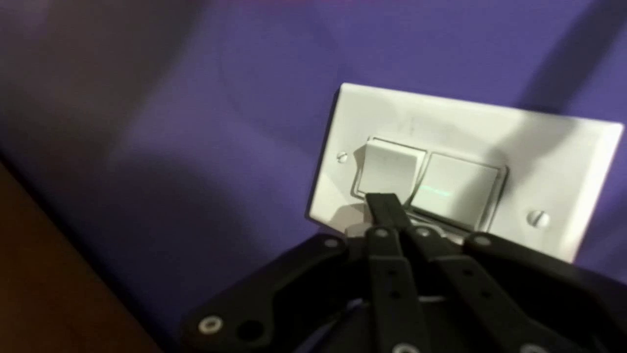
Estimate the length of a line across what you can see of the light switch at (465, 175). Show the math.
True span ~ 12.0 cm
Opposite edges: (321, 154), (598, 195)
Apparent span = sqrt((598 - 321)**2 + (195 - 154)**2) = 280 px
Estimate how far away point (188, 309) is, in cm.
29.4
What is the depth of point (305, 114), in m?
0.212
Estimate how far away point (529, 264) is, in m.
0.107
